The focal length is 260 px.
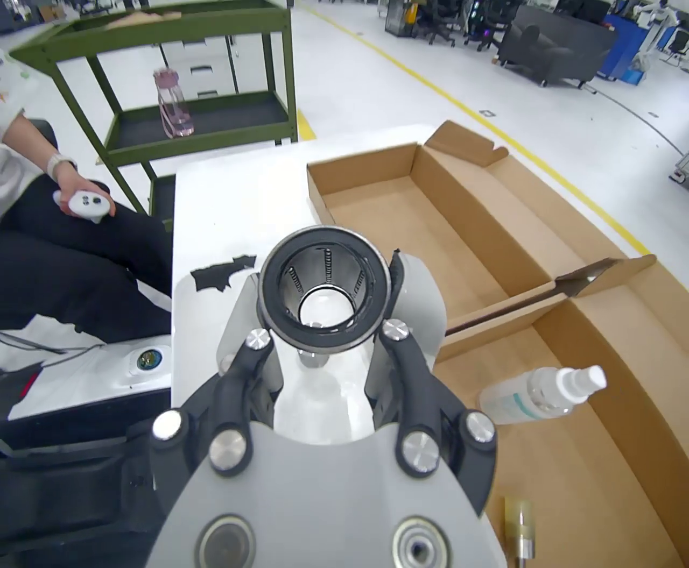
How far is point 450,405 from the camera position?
0.074m

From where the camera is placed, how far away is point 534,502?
21.8 cm

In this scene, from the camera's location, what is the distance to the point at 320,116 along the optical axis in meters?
1.973

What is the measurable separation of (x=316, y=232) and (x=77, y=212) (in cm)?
61.7

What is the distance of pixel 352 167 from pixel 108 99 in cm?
113.8

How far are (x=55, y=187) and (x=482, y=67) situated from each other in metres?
3.916

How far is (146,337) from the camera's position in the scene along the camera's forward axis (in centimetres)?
59.0

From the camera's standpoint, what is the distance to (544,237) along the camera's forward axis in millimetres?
392

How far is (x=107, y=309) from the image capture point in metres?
0.508

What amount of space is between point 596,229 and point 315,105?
87.01 inches

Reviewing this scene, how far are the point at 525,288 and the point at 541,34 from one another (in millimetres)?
3706

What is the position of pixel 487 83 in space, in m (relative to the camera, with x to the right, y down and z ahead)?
(1.572, -1.918, 2.483)

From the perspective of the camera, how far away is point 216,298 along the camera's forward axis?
289mm

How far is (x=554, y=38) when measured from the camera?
7.373 ft

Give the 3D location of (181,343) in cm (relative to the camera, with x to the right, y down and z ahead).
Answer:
(-18.4, 8.7, 30.4)

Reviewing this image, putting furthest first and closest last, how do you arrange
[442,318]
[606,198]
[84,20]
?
1. [606,198]
2. [84,20]
3. [442,318]

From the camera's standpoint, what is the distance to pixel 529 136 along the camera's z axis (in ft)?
5.982

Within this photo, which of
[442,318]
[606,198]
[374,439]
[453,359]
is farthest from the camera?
[606,198]

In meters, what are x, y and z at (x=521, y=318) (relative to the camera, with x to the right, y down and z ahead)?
(0.203, 0.052, 0.269)

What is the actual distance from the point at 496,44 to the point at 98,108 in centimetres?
465.8

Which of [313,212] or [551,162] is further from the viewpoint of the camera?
[551,162]

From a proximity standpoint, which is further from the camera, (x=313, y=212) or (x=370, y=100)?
(x=370, y=100)

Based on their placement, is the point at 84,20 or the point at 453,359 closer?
the point at 453,359
